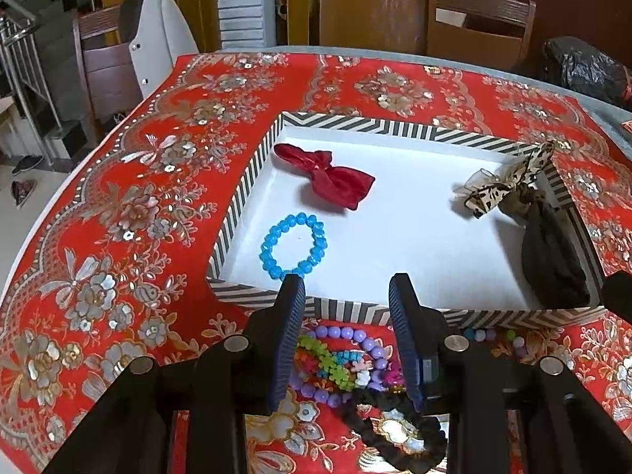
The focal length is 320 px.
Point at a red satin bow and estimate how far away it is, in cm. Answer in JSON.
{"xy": [343, 187], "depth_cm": 29.3}
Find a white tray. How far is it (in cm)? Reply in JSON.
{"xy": [462, 263], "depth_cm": 26.7}
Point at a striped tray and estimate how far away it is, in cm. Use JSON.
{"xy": [247, 296], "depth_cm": 20.8}
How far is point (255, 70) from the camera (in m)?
0.546
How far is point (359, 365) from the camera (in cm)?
19.6
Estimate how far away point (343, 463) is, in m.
0.151
